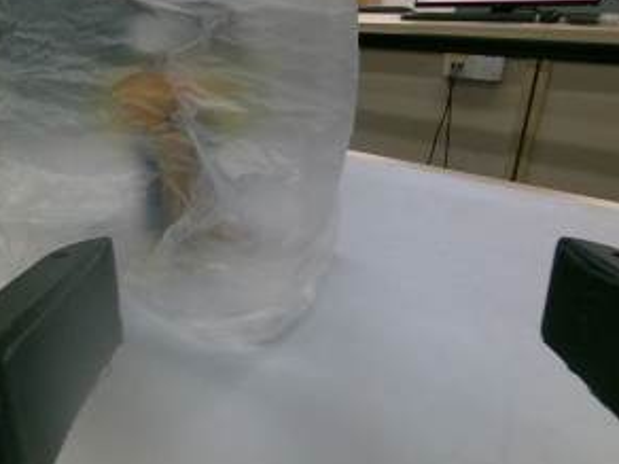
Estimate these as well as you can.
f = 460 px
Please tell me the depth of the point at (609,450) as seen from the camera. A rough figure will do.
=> The depth is 21 centimetres.
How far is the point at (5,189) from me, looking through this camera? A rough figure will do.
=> Maybe 25 centimetres.
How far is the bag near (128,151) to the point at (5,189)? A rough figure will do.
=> Straight line: 8 centimetres.
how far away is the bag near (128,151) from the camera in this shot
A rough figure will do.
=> I'd estimate 24 centimetres.
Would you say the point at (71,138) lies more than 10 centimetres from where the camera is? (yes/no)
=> yes
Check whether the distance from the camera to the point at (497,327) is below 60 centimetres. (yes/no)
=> yes
